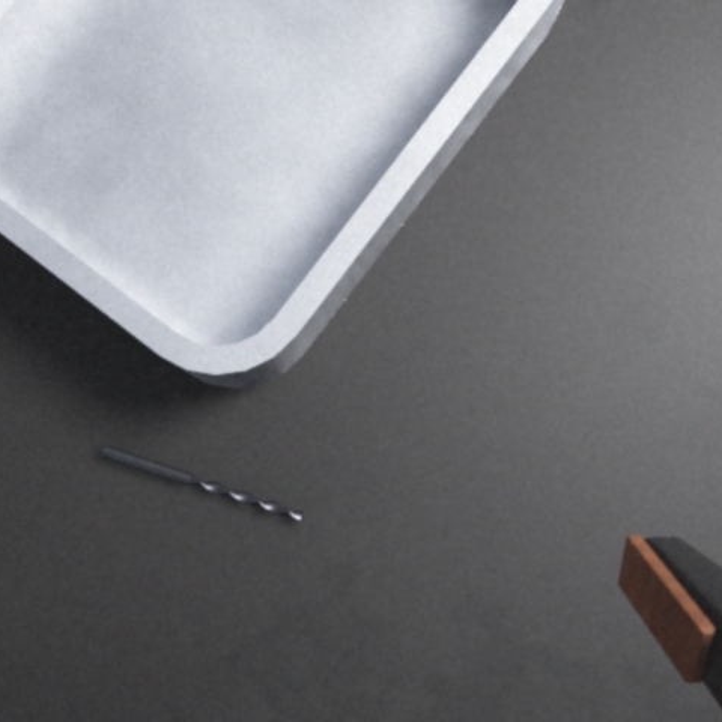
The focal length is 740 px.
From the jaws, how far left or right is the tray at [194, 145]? left 0.010 metres
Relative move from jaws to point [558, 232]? right 0.089 metres, up 0.018 metres, forward 0.118 metres
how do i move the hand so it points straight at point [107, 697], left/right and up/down left 0.032 metres, down 0.092 metres
